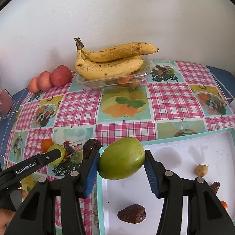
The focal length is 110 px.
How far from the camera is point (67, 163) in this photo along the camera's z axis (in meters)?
0.206

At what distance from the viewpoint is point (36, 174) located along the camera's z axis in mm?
200

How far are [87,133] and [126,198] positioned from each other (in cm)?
15.1

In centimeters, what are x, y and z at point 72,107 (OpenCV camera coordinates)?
(-12.0, -2.7, 27.7)

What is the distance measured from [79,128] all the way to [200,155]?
0.863ft

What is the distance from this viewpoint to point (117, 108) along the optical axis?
24.8 cm

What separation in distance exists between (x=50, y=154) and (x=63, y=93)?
23.1 centimetres

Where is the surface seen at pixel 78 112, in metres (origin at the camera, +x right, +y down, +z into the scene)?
(-0.095, -0.013, 0.263)

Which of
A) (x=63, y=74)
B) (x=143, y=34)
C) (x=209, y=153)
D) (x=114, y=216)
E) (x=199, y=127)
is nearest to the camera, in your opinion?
(x=114, y=216)

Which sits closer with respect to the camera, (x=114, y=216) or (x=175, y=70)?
(x=114, y=216)

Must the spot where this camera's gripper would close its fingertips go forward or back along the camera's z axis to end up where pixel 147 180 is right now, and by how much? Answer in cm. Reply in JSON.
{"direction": "forward", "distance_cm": 3.5}

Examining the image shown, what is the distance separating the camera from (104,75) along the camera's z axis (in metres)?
0.238

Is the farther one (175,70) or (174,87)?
(175,70)

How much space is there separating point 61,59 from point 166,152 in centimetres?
46.0

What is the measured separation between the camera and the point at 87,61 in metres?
0.257

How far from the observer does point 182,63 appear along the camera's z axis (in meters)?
0.308

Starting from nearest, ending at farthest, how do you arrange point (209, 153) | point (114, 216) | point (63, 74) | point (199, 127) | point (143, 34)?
point (114, 216) < point (209, 153) < point (199, 127) < point (143, 34) < point (63, 74)

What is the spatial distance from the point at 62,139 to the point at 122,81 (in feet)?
0.628

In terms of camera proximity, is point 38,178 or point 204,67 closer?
point 38,178

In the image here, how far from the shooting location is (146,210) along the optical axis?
0.437ft

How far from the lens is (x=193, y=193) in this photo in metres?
0.053

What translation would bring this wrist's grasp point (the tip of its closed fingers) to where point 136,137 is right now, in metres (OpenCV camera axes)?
(0.031, -0.007, 0.080)

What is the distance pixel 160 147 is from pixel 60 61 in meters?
0.449

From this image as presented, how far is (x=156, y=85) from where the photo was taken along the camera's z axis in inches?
10.90

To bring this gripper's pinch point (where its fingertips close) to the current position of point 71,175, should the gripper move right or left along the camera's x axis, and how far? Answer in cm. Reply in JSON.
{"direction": "left", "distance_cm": 4.1}

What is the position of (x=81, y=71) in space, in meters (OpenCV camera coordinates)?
(-0.086, -0.111, 0.240)

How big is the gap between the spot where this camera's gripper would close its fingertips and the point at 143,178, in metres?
0.081
